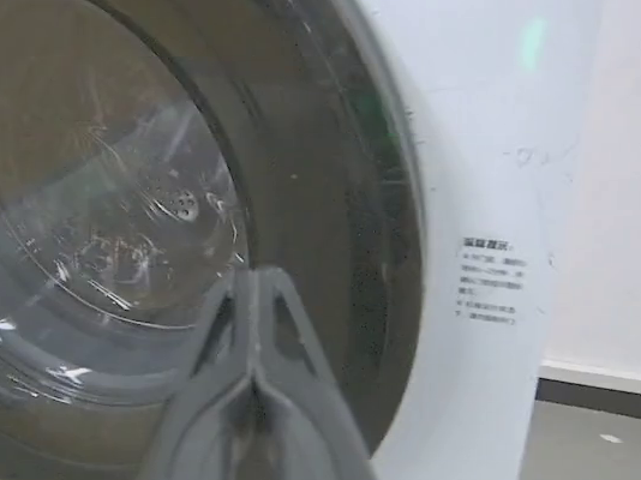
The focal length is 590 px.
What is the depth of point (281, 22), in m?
0.232
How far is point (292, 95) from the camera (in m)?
0.246
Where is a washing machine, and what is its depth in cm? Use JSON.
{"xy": [243, 127], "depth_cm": 26.8}
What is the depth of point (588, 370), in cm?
83.2
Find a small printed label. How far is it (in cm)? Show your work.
Pixel: (493, 271)
Endpoints: (460, 277), (524, 283)
Span in pixels = √((524 - 460)² + (283 - 277)²) = 64 px
True span ≈ 3.0 cm
Distance from the camera = focal length · true span / span in pixels = 590 · 3.0 / 64 = 27.7 cm
